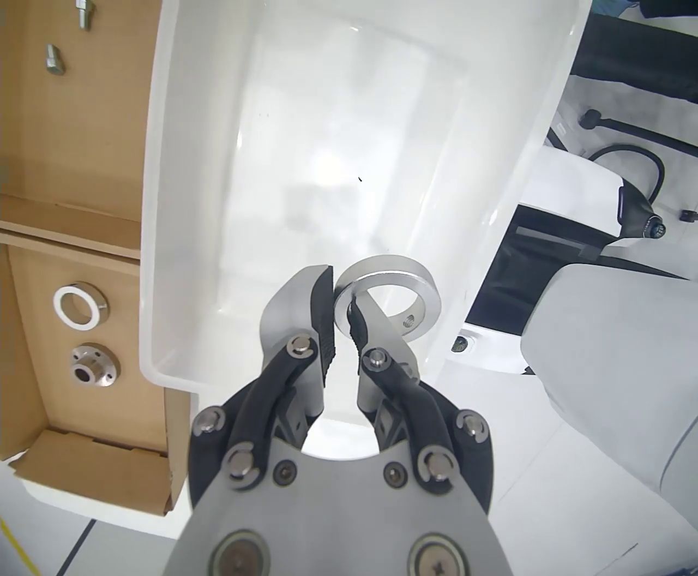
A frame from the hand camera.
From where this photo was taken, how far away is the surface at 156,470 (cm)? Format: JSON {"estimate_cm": 32.1}
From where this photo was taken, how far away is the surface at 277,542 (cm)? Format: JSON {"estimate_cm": 4.8}
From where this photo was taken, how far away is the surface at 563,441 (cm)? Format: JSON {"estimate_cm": 147.2}
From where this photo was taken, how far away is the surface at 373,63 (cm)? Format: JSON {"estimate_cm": 19.8}
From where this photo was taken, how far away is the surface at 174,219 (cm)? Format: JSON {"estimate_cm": 18.1}
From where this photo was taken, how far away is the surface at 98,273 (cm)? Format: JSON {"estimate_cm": 25.0}
